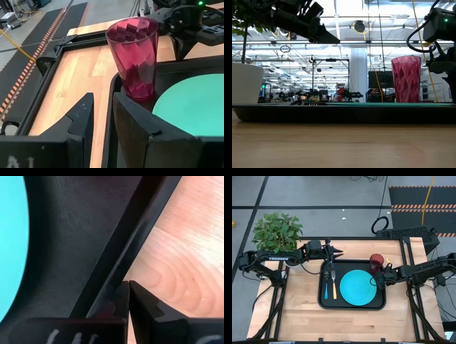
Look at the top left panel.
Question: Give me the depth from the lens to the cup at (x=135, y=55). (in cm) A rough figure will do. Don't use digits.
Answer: Twenty-nine centimetres.

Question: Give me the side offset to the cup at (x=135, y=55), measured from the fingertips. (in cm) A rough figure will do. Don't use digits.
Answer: Right: seven centimetres.

